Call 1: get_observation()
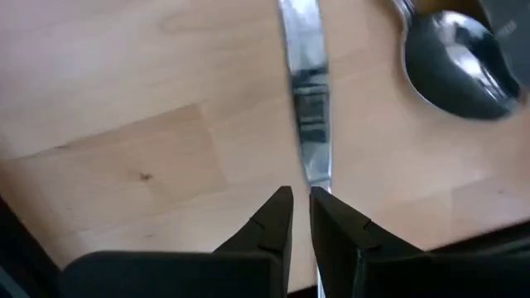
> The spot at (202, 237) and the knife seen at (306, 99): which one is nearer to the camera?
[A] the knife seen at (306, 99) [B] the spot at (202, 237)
A
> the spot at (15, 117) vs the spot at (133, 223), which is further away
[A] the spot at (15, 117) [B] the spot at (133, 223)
B
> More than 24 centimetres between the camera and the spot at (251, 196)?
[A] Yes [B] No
B
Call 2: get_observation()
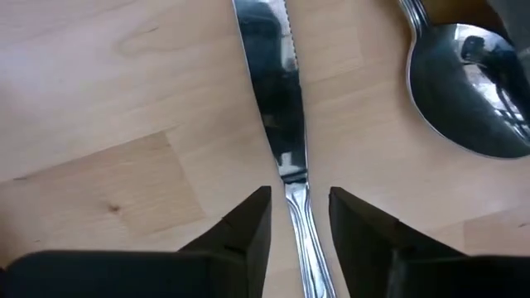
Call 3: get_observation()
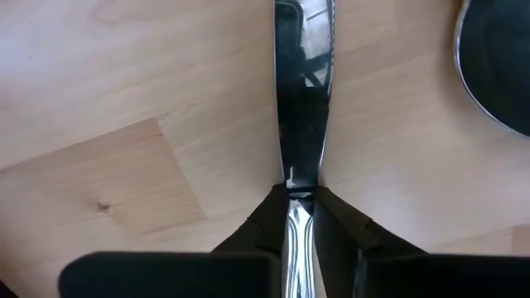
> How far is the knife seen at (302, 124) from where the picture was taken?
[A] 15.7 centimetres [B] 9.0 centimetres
B
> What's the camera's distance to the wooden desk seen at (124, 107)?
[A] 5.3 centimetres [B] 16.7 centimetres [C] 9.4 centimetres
C
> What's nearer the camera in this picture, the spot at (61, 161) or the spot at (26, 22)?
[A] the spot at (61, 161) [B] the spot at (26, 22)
B
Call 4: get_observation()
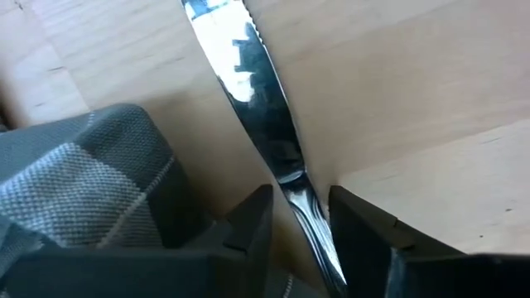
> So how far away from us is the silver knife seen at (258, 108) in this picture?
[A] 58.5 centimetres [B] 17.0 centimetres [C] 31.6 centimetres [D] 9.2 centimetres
D
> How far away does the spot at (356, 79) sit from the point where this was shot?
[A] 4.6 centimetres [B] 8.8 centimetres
B
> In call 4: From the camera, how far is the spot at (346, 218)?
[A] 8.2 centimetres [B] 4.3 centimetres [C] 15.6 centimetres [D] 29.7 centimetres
A
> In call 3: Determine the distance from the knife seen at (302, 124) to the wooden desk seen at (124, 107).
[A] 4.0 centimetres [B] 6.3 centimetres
B
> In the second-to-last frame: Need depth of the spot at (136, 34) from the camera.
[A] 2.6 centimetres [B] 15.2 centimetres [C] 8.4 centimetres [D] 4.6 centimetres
C
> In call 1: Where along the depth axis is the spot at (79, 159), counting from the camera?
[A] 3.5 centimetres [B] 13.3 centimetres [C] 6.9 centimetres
B
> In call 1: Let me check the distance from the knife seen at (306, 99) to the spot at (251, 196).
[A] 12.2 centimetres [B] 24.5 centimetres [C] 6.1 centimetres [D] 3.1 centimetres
C
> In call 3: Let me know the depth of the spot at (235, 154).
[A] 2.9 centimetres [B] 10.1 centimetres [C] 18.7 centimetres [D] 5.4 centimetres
B
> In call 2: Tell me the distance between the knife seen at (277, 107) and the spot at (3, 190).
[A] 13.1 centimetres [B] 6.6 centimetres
A
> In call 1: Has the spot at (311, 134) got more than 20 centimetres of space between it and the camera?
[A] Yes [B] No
B
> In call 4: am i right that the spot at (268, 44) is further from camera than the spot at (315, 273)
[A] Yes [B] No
B
